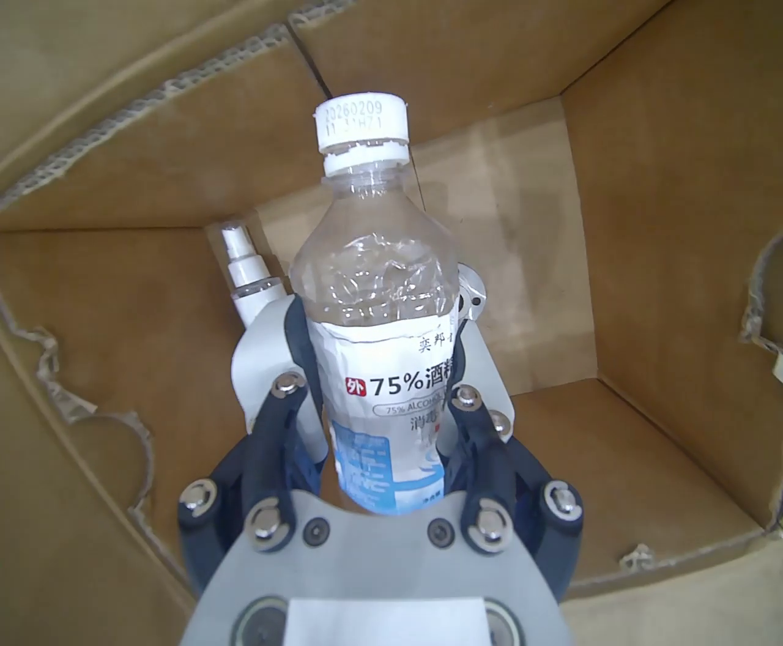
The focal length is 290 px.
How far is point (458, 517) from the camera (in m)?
0.061
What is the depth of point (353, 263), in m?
0.092
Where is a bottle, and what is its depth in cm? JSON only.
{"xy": [376, 281], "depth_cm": 9.1}
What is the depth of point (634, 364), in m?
0.201
